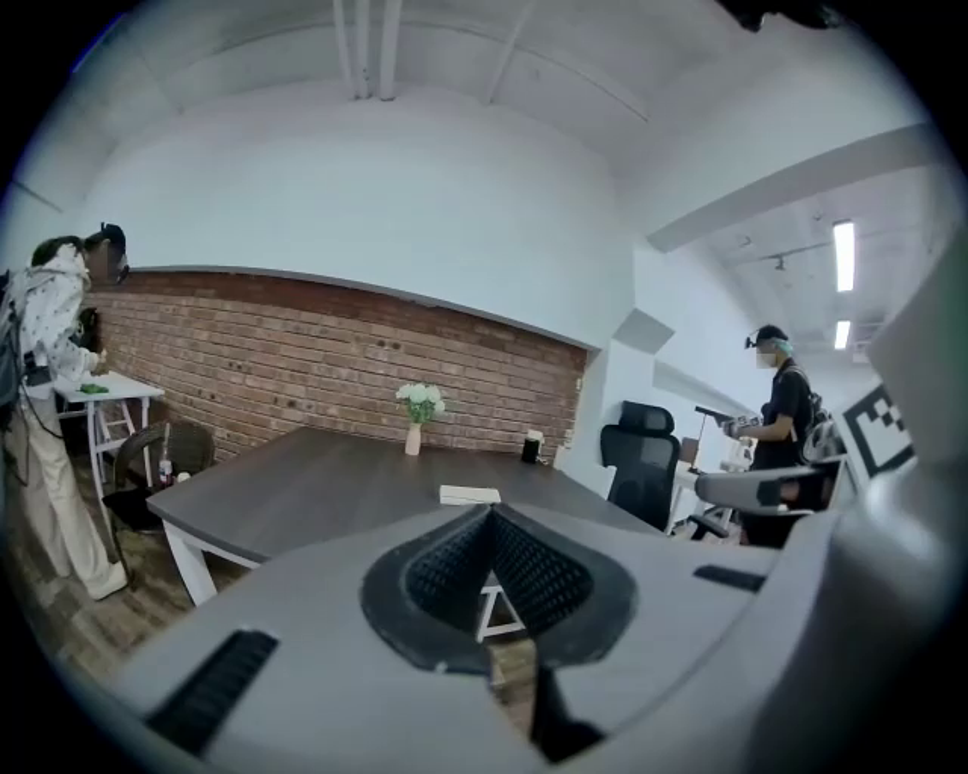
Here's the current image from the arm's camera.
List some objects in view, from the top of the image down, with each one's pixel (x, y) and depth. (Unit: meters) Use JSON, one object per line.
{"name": "white flower bouquet", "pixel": [422, 401], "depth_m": 0.821}
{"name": "pink vase", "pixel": [413, 443], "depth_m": 0.888}
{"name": "black office chair", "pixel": [643, 449], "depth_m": 1.062}
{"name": "white book", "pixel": [449, 495], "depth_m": 0.563}

